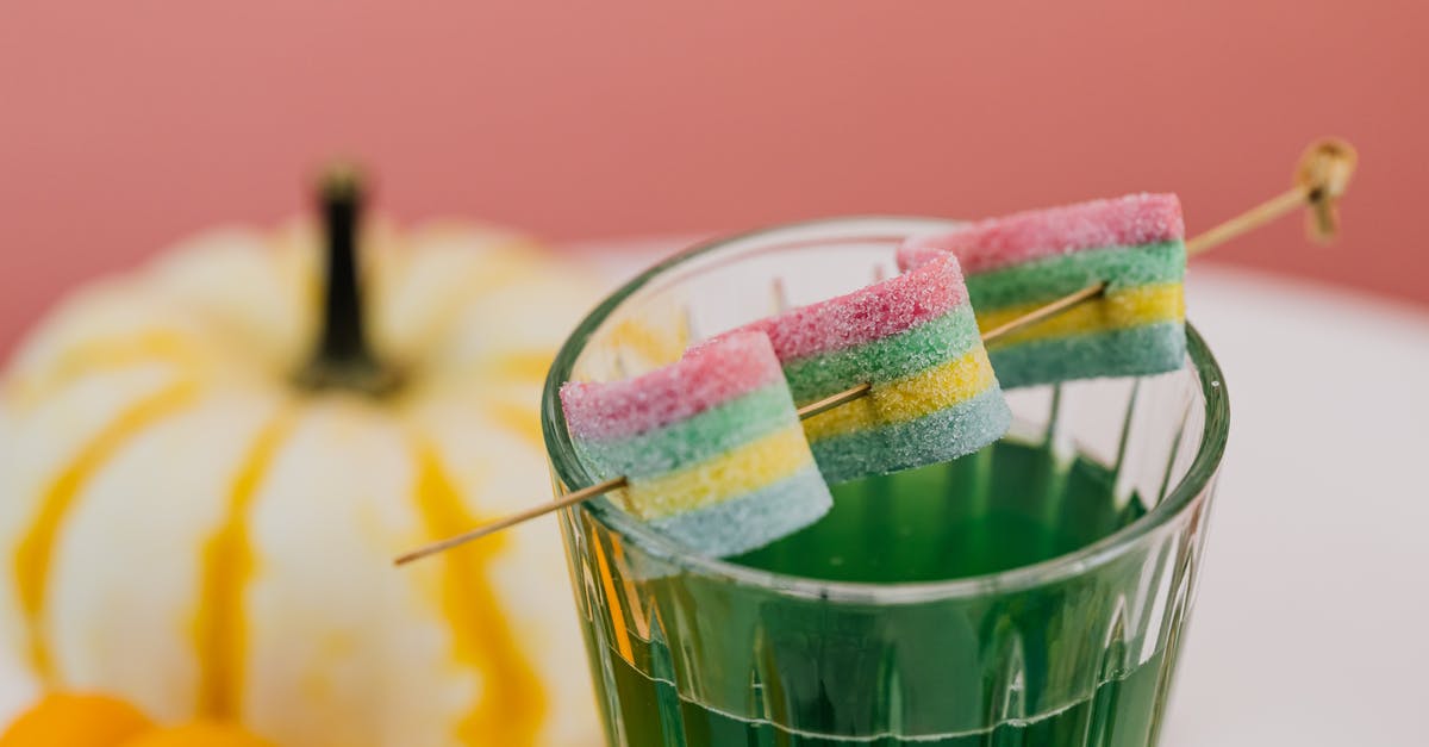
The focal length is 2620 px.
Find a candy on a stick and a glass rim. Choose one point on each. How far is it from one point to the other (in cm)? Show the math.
Candy on a stick: pixel (1072, 267), depth ~ 31.8 cm
Glass rim: pixel (867, 592), depth ~ 27.9 cm
Difference in the image plane ~ 4.5 cm
Depth difference = 31.8 - 27.9 = 3.9 cm
Distance = sqrt(difference in the image plane**2 + depth difference**2) = sqrt(4.5**2 + 3.9**2) = 6.0 cm
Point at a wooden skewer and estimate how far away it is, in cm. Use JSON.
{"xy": [1309, 190], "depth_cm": 34.1}
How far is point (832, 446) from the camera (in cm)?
30.4
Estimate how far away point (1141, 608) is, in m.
0.297
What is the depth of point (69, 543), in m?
0.437
